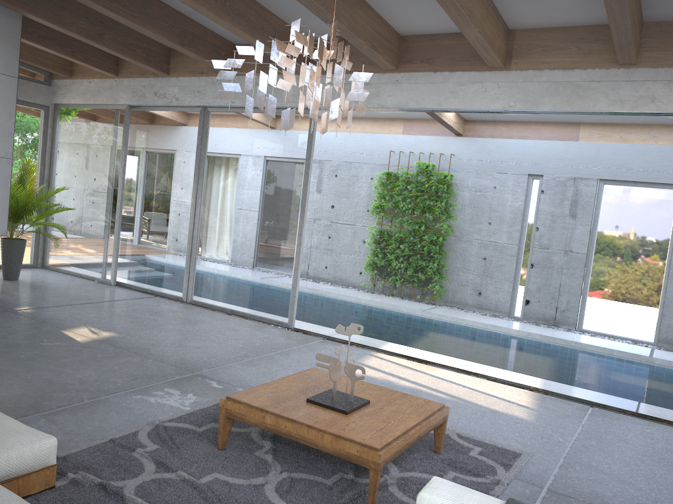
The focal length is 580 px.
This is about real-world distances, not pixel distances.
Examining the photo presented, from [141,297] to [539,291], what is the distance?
6340 millimetres

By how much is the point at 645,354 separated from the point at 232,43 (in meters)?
7.05

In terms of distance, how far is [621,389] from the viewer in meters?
6.43

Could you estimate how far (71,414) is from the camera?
3.91 metres

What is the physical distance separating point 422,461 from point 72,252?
7.53 meters

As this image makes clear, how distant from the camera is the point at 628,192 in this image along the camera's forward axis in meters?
9.14

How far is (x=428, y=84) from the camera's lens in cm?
621

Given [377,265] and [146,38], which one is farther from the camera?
[377,265]

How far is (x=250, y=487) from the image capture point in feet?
10.4

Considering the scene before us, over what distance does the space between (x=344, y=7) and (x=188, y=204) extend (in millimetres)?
3943

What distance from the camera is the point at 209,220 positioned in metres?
8.00

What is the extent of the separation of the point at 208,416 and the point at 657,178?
25.7ft

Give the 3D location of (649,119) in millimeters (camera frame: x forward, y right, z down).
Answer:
(8717, 4684, -1991)

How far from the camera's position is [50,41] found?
773 cm

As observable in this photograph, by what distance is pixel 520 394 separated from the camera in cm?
557

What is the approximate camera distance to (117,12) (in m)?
5.98

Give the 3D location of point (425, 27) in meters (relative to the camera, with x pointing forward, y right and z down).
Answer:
(6.03, 0.92, -2.32)

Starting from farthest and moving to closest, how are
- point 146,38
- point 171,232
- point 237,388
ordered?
point 171,232, point 146,38, point 237,388

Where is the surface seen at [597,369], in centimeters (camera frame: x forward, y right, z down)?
(725, 325, 147)

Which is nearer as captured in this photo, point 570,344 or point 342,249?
point 570,344

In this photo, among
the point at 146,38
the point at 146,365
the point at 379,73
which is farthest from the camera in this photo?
the point at 146,38

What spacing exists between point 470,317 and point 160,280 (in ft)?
16.3
